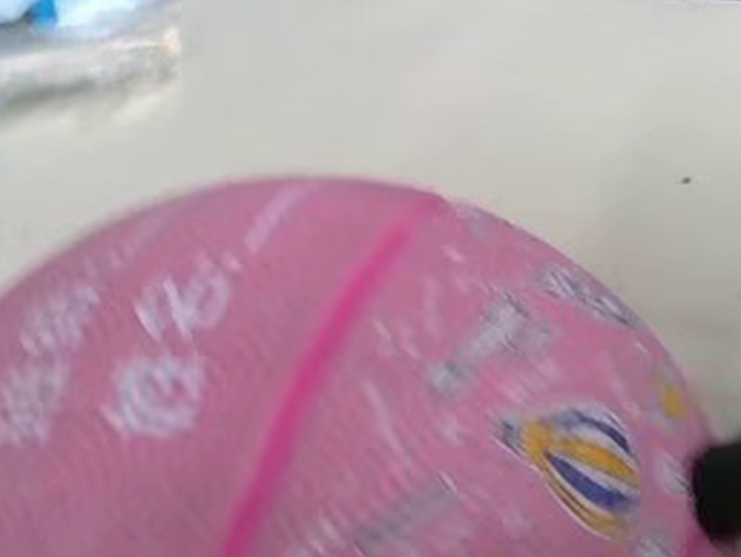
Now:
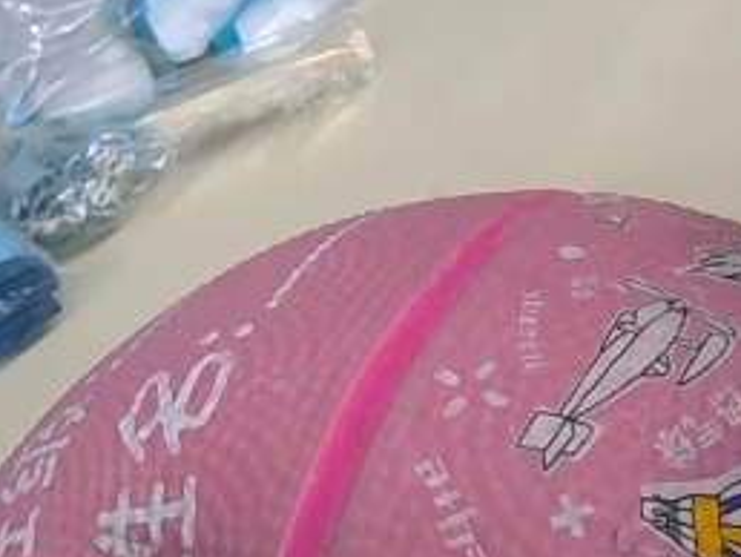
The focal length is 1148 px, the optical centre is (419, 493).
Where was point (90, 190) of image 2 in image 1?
out of view
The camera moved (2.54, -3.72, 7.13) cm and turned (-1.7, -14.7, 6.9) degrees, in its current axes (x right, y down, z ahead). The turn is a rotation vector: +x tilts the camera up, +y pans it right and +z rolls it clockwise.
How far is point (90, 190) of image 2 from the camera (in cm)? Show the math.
Match in image 1: out of view, so can't triangulate
Depth ≈ 54.2 cm
